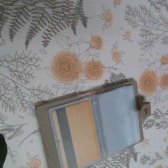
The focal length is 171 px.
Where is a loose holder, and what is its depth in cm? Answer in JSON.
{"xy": [43, 122], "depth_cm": 21.1}
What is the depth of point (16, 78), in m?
0.20
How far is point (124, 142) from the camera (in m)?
0.26
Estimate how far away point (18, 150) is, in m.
0.21
